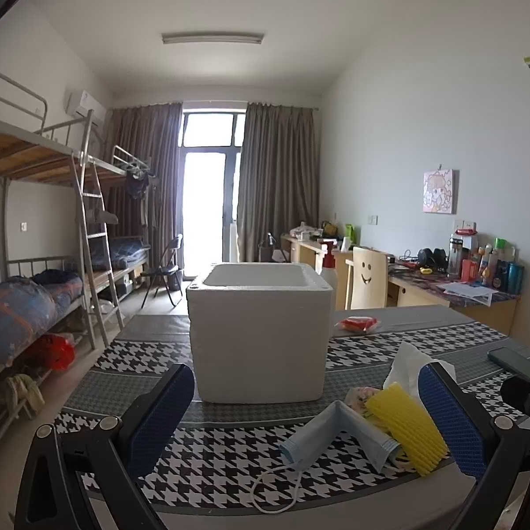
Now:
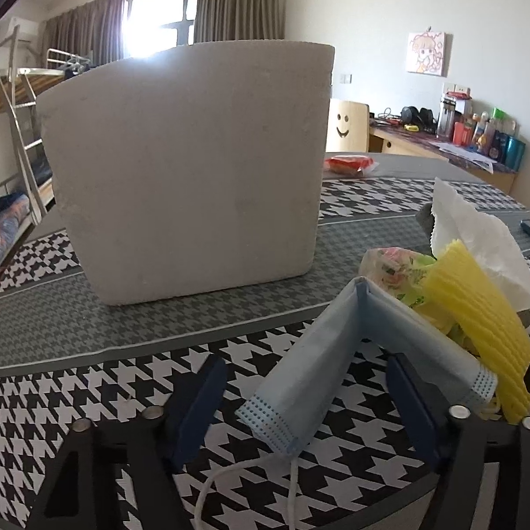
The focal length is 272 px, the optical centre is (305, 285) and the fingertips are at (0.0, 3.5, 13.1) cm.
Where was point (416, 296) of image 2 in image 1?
[369, 411]
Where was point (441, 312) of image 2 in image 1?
[377, 418]
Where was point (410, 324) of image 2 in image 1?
[359, 422]
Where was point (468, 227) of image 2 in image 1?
[414, 372]
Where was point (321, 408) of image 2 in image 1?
[315, 455]
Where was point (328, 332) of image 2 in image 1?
[320, 420]
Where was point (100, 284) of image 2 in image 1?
[205, 389]
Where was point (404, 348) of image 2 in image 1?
[356, 432]
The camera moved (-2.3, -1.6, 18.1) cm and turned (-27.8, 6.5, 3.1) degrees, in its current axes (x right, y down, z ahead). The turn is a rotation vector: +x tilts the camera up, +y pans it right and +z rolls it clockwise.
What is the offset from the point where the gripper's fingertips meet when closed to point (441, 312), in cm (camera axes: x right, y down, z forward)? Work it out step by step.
Same point in image 1: (377, 418)
Lens distortion: significant, but it mostly cancels in the depth
With the camera's turn undone = (377, 418) rotated by (27.8, -6.5, -3.1) degrees = (342, 273)
Shift in x = 342 − 441 = -99 px
Pixels from centre = 342 − 305 = 37 px
Depth = (focal length × move right − pixels from centre × move ahead) ÷ shift = (272 × (-2.3) − 37 × 18.1) ÷ (-99) = (-625.6 − 669.7) ÷ (-99) = -1295.3 ÷ (-99) = 13.1 cm
Right of the camera ≈ 7.2 cm
Down from the camera ≈ 1.4 cm
Offset = (right, down, depth) − fingertips = (7.2, 1.4, 13.1) − (0.0, 3.5, 13.1) = (7.2, -2.1, 0.0) cm
Between the fingers? no
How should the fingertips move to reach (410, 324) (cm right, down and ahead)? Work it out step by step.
Same point in image 1: (359, 422)
Lens distortion: significant, but it mostly cancels in the depth
With the camera's turn undone = (359, 422) rotated by (27.8, -6.5, -3.1) degrees = (326, 277)
Shift in x = 326 − 410 = -84 px
Pixels from centre = 326 − 305 = 21 px
Depth = (focal length × move right − pixels from centre × move ahead) ÷ shift = (272 × (-2.3) − 21 × 18.1) ÷ (-84) = (-625.6 − 380.1) ÷ (-84) = -1005.7 ÷ (-84) = 12.0 cm
Right of the camera ≈ 4.9 cm
Down from the camera ≈ 1.8 cm
Offset = (right, down, depth) − fingertips = (4.9, 1.8, 12.0) − (0.0, 3.5, 13.1) = (4.9, -1.7, -1.1) cm
Between the fingers? no
